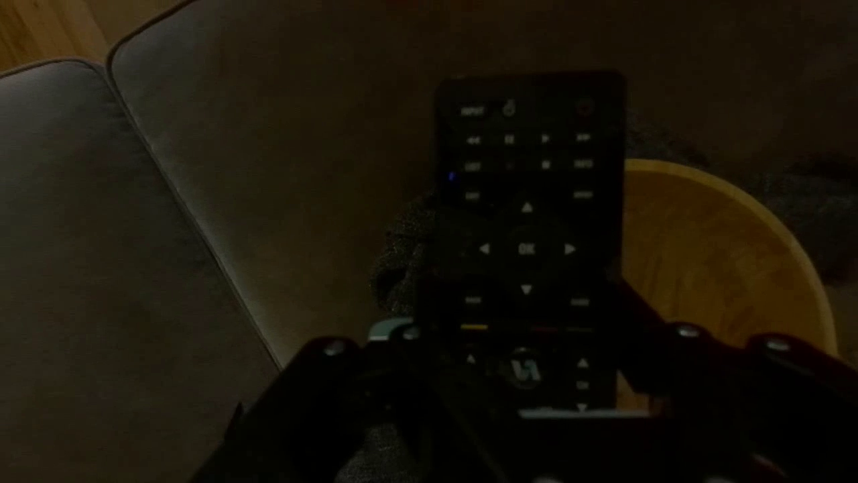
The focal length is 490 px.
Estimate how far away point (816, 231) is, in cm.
45.0
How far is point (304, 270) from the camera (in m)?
0.52
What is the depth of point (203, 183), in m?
0.52
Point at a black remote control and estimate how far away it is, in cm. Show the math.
Position in the image: (528, 128)
Edges: (514, 396), (526, 75)
Apparent size = √((526 − 514)² + (396 − 75)²) = 321 px
Physical size ≈ 9.9 cm
Distance = focal length × physical size ÷ apparent size = 490 × 9.9 ÷ 321 = 15.1 cm
